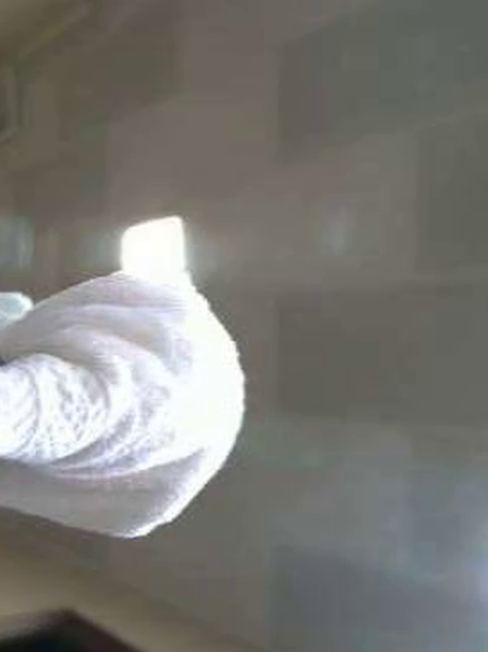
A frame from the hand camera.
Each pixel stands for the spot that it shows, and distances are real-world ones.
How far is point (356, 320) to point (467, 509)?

Around 40 cm

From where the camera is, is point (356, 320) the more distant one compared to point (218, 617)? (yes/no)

No

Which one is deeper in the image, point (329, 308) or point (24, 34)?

Point (24, 34)

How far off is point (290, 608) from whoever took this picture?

Around 128 cm

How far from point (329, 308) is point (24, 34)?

Around 153 cm

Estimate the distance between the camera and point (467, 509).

Around 104 cm

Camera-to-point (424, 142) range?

Around 114 cm

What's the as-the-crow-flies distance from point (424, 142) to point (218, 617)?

Around 116 cm

